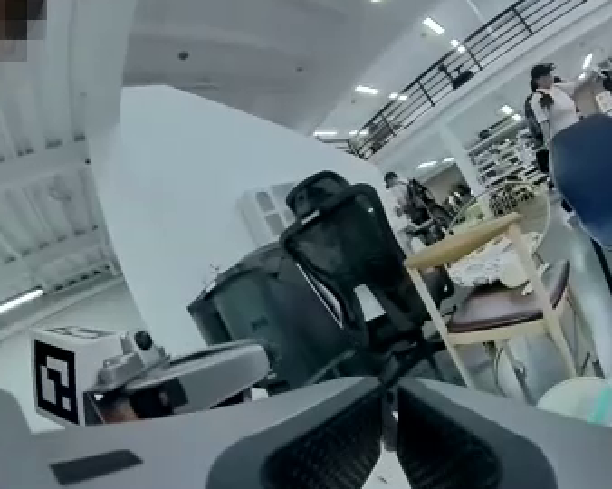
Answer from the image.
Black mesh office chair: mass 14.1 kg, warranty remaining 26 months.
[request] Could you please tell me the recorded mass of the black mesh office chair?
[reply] The recorded mass of the black mesh office chair is 14.1 kg.
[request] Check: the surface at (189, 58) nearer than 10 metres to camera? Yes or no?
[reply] Yes
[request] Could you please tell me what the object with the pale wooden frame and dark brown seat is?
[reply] It is a wooden chair with a padded seat.
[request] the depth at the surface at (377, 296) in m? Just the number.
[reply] 1.11
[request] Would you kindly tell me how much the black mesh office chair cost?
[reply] Sorry, the photo can't tell me that.
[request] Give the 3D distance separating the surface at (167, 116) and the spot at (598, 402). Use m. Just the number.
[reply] 3.85
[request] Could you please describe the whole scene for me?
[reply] This is a tilted view of a large, bright indoor space with a high ceiling, a white wall and an upper level with a black railing. Several pieces of furniture stand in the middle and on the right, with people in the background. Parts of the gripper are visible along the bottom edge.
